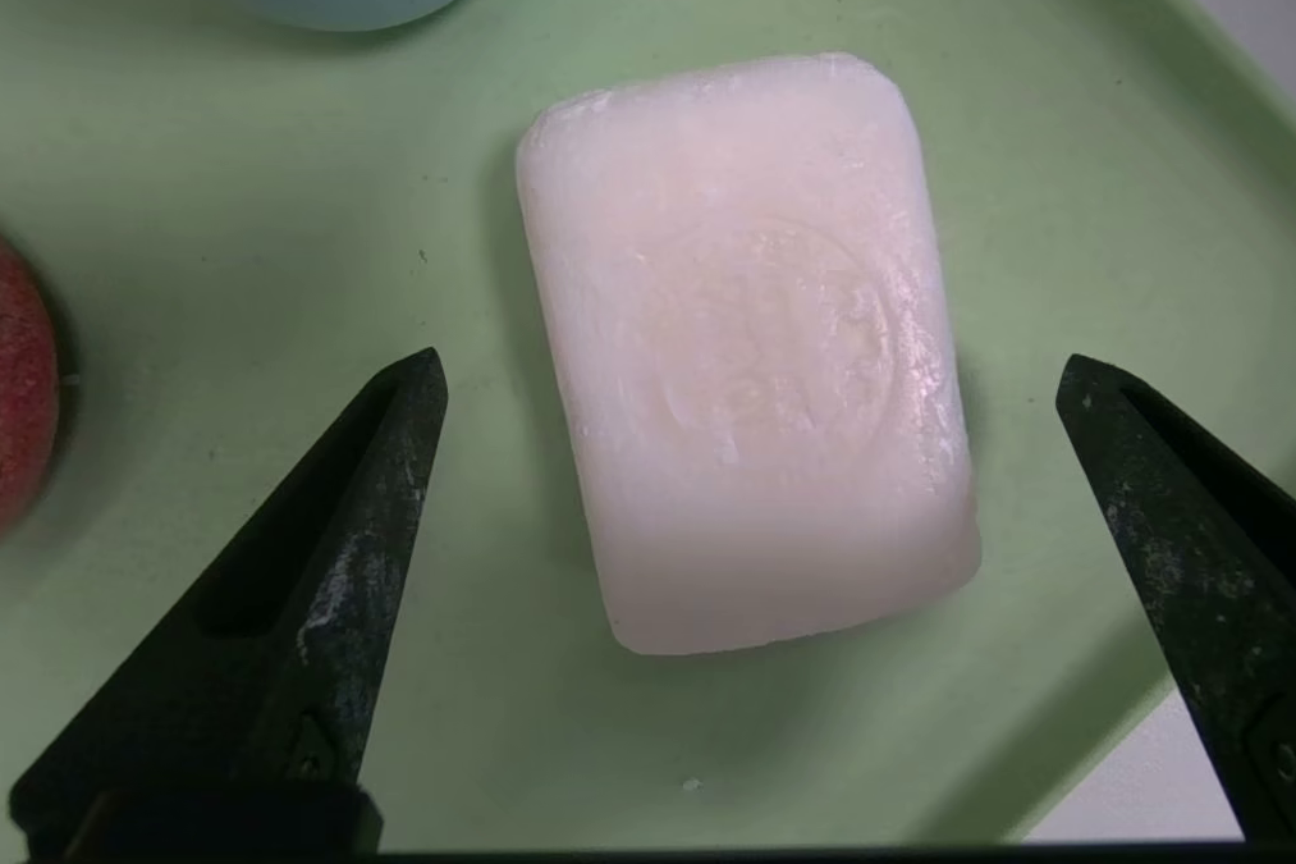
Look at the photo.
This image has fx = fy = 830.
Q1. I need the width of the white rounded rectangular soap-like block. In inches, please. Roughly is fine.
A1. 2 inches

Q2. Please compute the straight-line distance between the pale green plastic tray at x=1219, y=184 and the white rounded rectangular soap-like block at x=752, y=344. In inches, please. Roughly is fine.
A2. 4 inches

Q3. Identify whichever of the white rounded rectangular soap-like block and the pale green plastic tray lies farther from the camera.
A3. The pale green plastic tray

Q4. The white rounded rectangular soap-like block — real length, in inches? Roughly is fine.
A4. 3 inches

